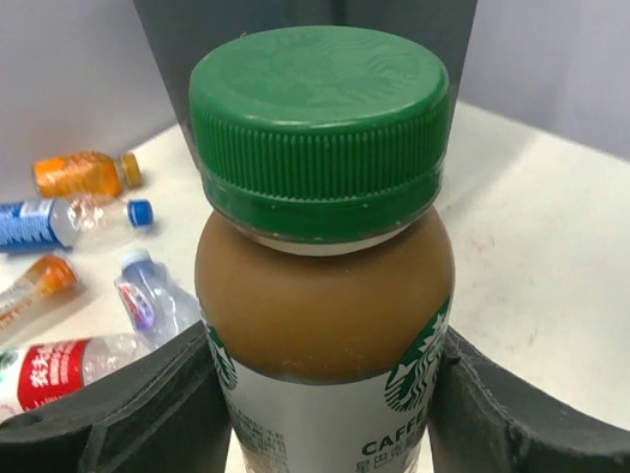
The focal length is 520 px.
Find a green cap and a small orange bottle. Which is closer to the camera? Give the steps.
Green cap: pixel (318, 99), depth ≈ 6.7 cm
Small orange bottle: pixel (85, 171), depth ≈ 61.1 cm
Compare the depths: 6.7 < 61.1
Answer: green cap
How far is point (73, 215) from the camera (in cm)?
57.4
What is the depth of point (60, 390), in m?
0.42
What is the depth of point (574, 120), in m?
0.75
